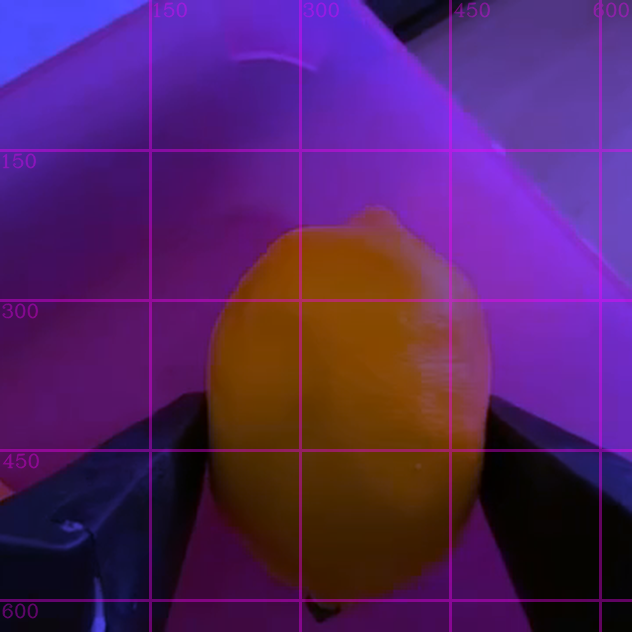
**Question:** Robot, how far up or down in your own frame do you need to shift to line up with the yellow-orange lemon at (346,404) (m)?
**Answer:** The gripper's vertical error to the yellow-orange lemon at (346,404), expressed in its own frame, is 0.015 meters up.

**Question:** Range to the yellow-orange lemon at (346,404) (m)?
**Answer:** From the lens, the yellow-orange lemon at (346,404) is about 0.084 meters away.

